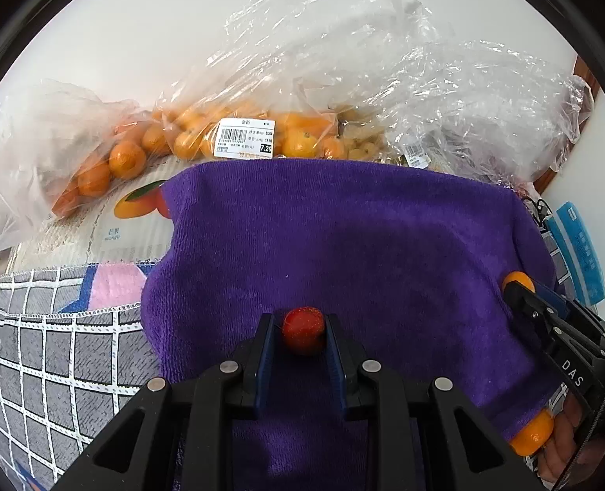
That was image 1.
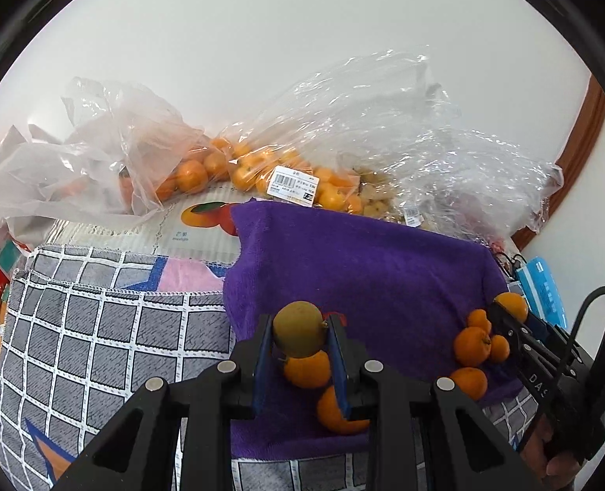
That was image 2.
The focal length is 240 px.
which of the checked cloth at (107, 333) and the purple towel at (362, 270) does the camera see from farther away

the purple towel

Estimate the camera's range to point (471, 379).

14.8 centimetres

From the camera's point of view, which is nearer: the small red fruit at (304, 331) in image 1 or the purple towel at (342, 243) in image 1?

the small red fruit

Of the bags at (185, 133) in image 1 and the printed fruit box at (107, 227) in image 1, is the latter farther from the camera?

no

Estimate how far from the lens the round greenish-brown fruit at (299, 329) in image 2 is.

10.3 centimetres

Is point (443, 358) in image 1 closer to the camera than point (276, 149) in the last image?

yes

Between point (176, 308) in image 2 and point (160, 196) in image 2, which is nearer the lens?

point (176, 308) in image 2

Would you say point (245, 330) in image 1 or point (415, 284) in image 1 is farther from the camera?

point (415, 284) in image 1

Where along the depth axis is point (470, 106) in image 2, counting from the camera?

27.7 centimetres

